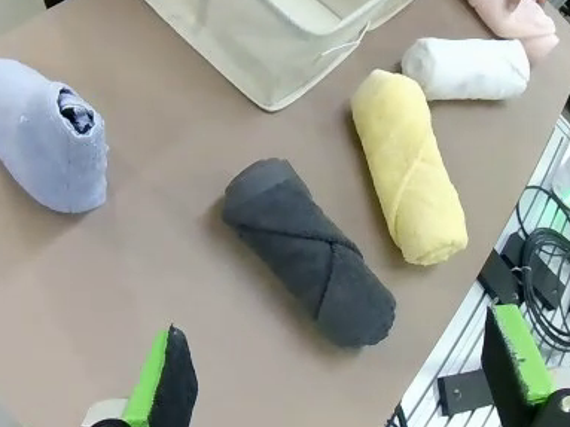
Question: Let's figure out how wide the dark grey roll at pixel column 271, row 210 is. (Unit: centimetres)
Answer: 7.2cm wide.

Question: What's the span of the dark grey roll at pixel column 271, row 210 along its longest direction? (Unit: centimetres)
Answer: It's about 21.0cm long.

